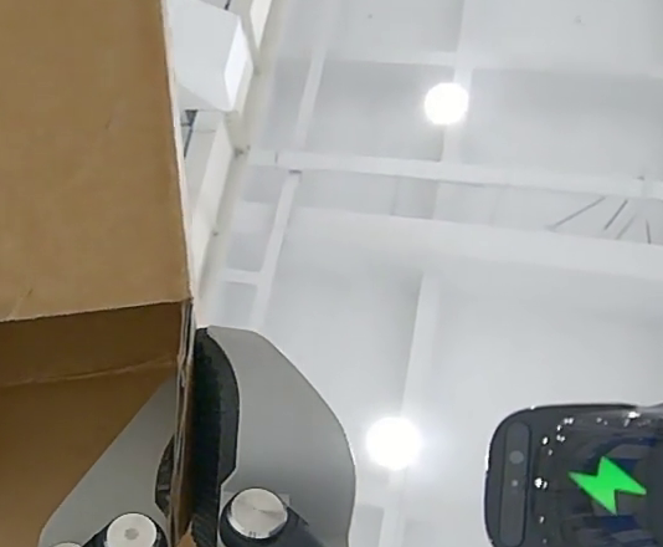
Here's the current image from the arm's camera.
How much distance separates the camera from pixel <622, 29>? 419 centimetres.
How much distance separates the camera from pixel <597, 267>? 373 centimetres.
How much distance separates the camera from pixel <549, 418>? 57 centimetres.
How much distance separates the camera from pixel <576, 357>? 373 centimetres.
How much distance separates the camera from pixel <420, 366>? 375 centimetres.
